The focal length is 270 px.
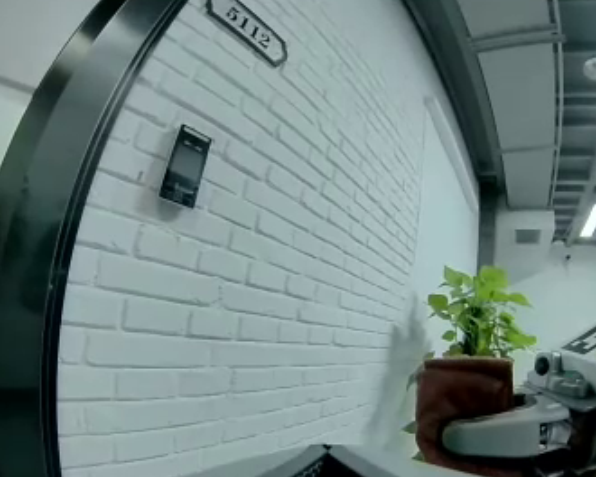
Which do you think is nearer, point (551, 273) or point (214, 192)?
point (214, 192)

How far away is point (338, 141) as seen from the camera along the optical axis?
0.954 metres

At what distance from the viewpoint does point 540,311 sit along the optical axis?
3.676m

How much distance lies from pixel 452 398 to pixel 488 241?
3848 millimetres

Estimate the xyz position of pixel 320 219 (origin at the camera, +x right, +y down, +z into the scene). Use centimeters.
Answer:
(6.8, -5.9, 85.2)

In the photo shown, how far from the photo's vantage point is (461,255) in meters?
2.367

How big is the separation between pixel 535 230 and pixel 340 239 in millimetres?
3718

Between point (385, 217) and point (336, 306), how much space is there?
501 millimetres

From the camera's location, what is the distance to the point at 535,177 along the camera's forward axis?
2.533m

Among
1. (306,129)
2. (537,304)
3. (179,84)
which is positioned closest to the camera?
(179,84)

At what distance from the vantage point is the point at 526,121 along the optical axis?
77.50 inches

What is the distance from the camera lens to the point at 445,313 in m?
1.277

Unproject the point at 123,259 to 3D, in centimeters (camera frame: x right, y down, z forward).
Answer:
(-30.7, 2.3, 45.1)

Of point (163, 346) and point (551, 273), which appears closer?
point (163, 346)

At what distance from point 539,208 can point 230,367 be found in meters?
4.253

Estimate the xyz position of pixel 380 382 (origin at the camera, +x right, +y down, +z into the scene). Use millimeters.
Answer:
(376, 647, 1087)

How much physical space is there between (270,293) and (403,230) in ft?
2.929

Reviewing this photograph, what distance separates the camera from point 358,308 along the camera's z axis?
97.8 centimetres

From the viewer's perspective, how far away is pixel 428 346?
1.593m

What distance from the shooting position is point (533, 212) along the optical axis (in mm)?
3051

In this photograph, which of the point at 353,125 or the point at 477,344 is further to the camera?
the point at 477,344

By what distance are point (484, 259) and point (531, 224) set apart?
883 mm

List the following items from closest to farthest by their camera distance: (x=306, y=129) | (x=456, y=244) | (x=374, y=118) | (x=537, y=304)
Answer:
1. (x=306, y=129)
2. (x=374, y=118)
3. (x=456, y=244)
4. (x=537, y=304)
